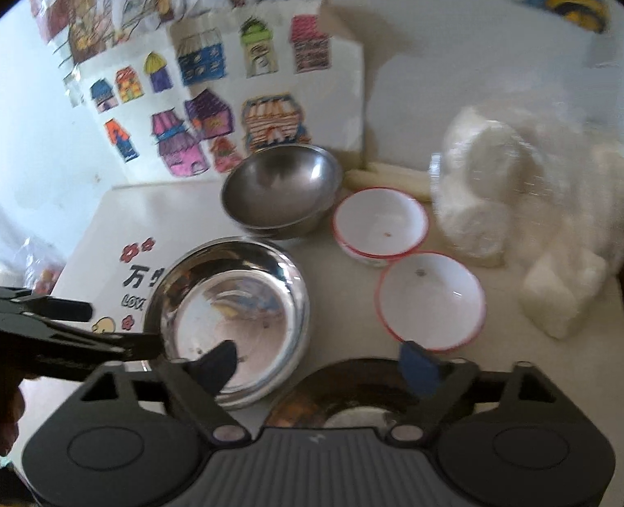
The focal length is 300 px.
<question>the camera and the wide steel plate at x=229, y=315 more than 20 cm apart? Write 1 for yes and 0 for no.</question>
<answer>1</answer>
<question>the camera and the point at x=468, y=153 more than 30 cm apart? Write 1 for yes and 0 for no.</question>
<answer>0</answer>
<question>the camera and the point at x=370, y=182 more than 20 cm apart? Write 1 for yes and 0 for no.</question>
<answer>1</answer>
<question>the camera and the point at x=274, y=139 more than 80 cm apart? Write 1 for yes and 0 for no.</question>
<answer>0</answer>
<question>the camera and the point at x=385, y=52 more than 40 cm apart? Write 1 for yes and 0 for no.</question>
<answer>0</answer>
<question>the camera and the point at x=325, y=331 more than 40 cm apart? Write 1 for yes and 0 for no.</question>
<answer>0</answer>
